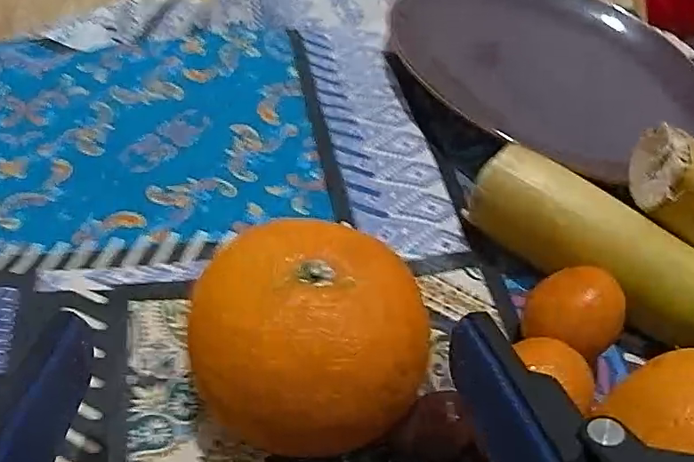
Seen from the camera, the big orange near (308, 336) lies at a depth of 11 centimeters.
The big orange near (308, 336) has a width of 6 centimeters.
